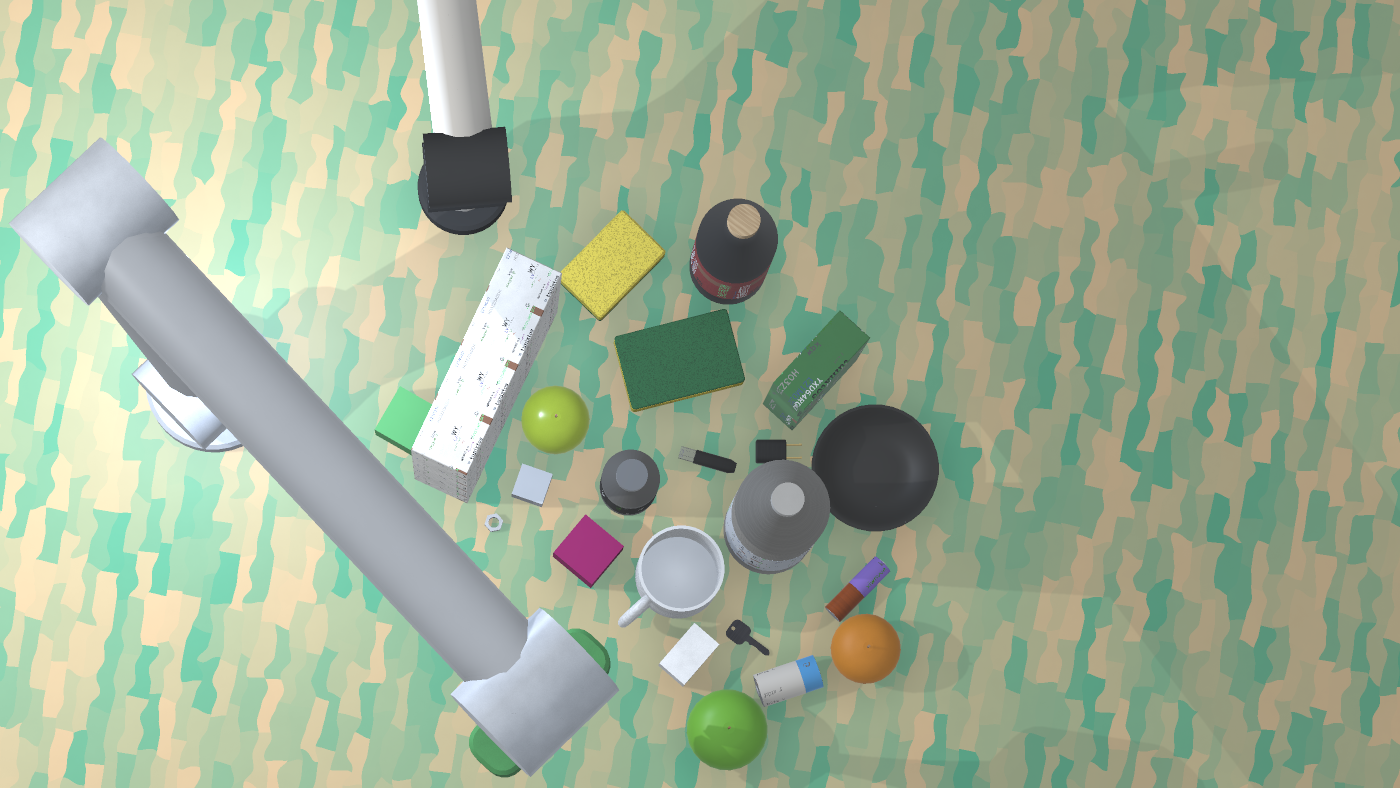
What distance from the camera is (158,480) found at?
15.978 ft

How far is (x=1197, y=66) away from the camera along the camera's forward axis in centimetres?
496.2

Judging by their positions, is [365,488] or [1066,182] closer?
[365,488]

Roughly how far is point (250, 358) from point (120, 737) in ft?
2.11

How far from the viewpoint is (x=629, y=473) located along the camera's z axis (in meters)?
4.77

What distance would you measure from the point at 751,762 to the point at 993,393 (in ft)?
1.42

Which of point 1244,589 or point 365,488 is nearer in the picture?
point 365,488

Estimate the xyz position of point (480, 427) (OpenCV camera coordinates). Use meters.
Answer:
(-0.201, 0.031, 4.613)

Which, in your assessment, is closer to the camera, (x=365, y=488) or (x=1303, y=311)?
(x=365, y=488)

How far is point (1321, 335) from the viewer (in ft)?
16.20

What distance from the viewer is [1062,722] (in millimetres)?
4881

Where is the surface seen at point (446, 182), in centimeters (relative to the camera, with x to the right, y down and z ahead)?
(-22.2, -18.5, 441.2)

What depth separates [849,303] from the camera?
16.141 ft

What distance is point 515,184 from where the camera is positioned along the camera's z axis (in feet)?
16.14

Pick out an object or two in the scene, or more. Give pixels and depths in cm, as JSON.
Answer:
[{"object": "sponge", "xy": [611, 265], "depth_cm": 488.3}, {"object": "bottle", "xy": [776, 516], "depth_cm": 460.6}]

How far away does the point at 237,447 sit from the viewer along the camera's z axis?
15.966ft

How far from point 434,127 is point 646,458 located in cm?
50.0

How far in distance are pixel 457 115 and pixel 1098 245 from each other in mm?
796
